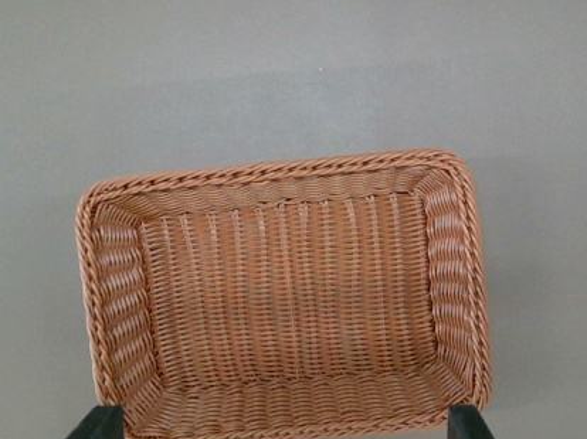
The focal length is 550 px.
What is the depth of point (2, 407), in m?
0.535
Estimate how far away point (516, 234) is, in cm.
53.1
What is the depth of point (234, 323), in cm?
52.7
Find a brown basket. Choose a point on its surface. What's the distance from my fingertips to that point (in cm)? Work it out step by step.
Where the fingertips would meet: pixel (287, 417), depth ≈ 16.4 cm
Brown basket: pixel (291, 299), depth ≈ 52.6 cm
Ahead = object depth - fingertip depth = 52.6 - 16.4 = 36.2 cm
Right of the fingertips ≈ -1.9 cm
Down from the fingertips ≈ 2.3 cm
Distance = √(ahead² + right² + down²) = √(36.2² + (-1.9)² + 2.3²) = 36.3 cm
